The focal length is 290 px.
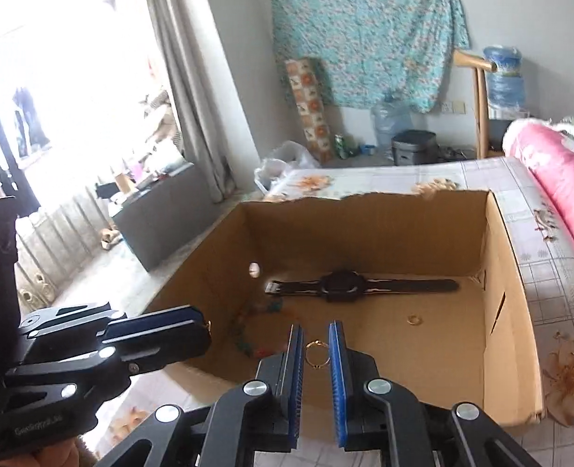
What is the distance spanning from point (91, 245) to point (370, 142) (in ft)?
7.907

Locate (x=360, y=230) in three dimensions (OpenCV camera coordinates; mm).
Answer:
(80, -3, 310)

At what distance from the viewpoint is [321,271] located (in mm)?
364

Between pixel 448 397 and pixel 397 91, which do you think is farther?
pixel 397 91

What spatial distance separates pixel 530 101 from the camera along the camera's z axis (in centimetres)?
120.6

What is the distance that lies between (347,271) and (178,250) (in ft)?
4.754

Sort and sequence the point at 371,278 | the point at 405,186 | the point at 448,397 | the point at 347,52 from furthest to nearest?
the point at 347,52 → the point at 405,186 → the point at 371,278 → the point at 448,397

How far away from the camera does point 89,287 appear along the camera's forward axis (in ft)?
5.379

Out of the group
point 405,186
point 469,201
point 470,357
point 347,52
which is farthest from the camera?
point 347,52

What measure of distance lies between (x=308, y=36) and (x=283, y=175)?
1.054 metres

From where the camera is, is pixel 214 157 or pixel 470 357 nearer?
pixel 470 357

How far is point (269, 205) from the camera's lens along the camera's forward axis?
343 millimetres

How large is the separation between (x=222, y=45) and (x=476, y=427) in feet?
6.097

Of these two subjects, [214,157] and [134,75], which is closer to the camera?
[214,157]

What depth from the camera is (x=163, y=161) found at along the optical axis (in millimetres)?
1597

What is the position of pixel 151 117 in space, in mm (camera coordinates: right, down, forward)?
(-1021, -881, 1856)

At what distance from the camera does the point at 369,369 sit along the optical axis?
84 millimetres

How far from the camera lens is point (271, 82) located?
1.846 m

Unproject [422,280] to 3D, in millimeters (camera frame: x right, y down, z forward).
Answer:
(155, 52, 300)

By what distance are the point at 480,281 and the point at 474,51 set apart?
1833mm

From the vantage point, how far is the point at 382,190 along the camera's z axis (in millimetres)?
521

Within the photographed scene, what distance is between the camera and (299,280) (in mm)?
364

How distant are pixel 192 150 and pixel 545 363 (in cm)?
193.2
